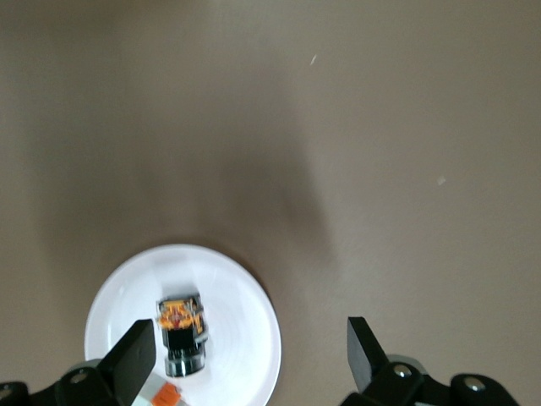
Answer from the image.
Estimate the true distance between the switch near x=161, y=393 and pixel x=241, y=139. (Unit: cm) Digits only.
25.2
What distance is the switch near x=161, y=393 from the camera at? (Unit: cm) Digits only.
30.3
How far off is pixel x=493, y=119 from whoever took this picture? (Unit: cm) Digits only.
30.1
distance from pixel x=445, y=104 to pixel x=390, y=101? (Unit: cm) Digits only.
5.0
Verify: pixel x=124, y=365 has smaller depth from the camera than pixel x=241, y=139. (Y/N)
Y
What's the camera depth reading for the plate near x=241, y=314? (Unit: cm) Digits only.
31.2
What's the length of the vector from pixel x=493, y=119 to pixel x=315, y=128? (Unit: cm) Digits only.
16.4
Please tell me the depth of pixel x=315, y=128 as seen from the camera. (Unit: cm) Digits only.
31.3
